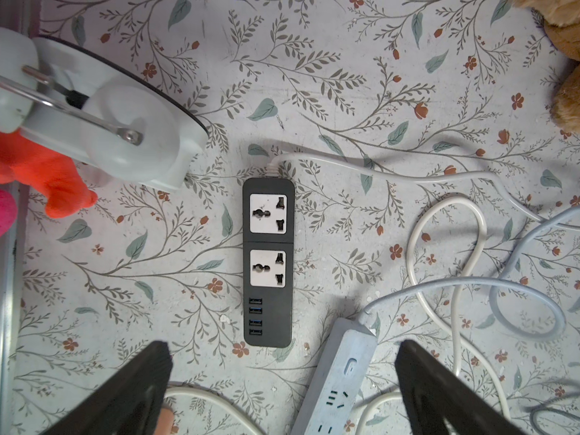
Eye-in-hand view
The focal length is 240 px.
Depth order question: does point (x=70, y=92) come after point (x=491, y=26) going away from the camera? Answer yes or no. No.
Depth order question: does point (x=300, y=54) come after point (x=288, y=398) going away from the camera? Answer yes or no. No.
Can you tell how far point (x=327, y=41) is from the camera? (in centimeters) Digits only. 25
